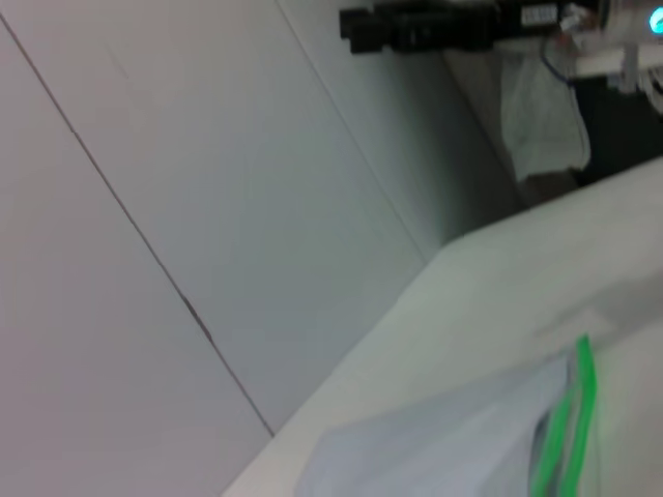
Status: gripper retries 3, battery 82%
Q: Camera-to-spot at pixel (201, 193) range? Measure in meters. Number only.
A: 0.640
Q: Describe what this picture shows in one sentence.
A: A tilted, slightly blurry view shows a pale item with bright green edging on a white surface, beside light grey panels, with part of a robot arm with a black end at the top right.
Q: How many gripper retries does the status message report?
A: 3 retries
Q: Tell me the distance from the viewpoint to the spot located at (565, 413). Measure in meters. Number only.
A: 0.379
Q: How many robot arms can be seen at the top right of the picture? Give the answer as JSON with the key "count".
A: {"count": 1}
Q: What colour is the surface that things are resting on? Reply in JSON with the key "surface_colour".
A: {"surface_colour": "white"}
